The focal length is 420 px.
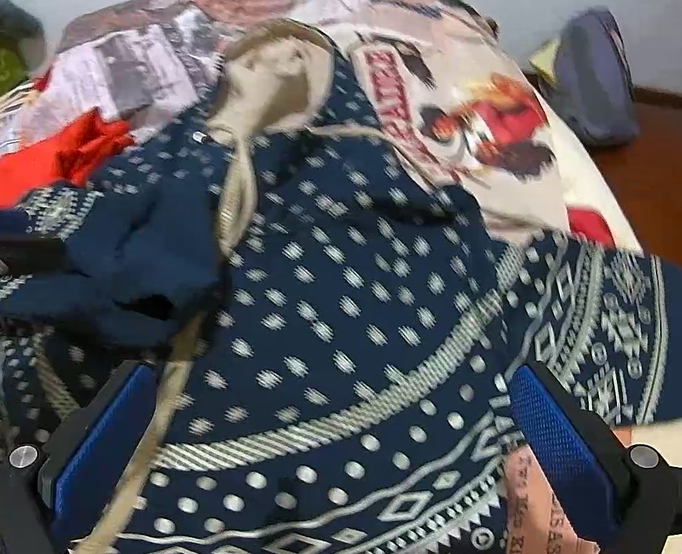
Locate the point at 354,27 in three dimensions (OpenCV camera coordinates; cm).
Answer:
(1.9, -31.8, 47.5)

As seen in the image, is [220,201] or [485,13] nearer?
[220,201]

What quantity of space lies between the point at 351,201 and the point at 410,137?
0.18m

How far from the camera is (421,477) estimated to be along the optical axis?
20.6 centimetres

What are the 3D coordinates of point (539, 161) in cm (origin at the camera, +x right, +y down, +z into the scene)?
(21.6, -12.2, 41.0)

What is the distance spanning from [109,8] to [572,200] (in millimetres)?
749

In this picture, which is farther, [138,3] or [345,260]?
[138,3]

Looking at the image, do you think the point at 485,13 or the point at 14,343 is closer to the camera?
the point at 14,343

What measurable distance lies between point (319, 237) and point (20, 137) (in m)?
0.53

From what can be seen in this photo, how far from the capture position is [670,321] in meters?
0.24

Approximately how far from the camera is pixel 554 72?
1130mm

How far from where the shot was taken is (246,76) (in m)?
0.36

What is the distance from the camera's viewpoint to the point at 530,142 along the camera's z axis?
0.42 m

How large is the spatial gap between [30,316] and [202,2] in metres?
0.58

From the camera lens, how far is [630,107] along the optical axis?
3.492 ft

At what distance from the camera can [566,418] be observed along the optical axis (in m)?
0.09

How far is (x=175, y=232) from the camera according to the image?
300mm

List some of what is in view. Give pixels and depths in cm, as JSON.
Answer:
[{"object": "beige hood", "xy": [275, 83], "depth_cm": 35.3}, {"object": "large navy hooded sweater", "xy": [343, 317], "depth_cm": 26.8}, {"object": "red garment", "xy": [55, 159], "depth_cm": 34.8}, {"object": "printed bedspread", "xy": [480, 125], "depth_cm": 44.3}, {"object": "grey bag", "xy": [597, 83], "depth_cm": 104.8}]
